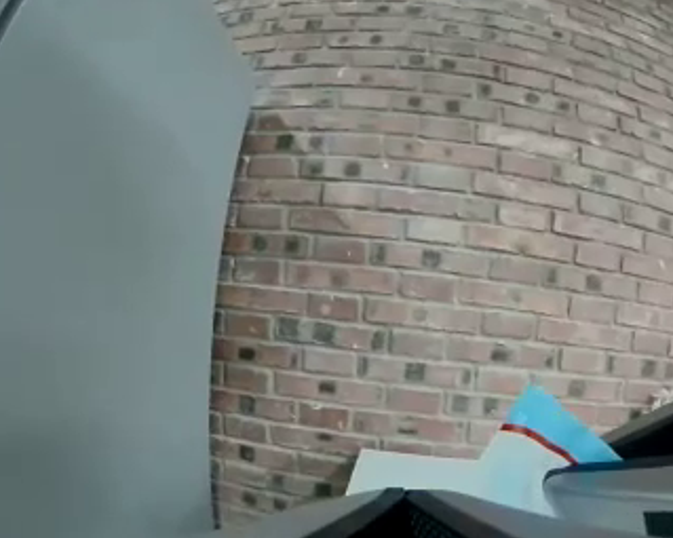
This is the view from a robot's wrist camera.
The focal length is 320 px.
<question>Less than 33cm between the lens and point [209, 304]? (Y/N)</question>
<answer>N</answer>
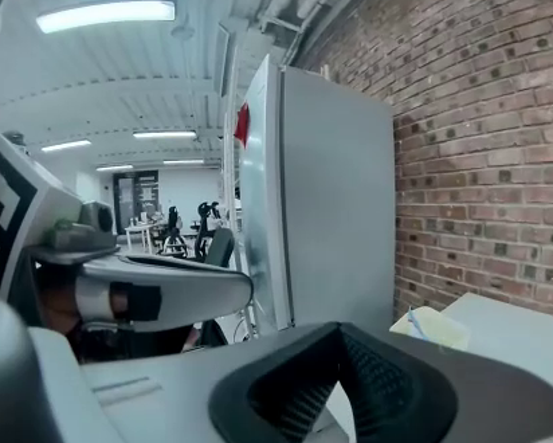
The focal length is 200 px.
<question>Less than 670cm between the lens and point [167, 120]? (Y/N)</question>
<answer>Y</answer>
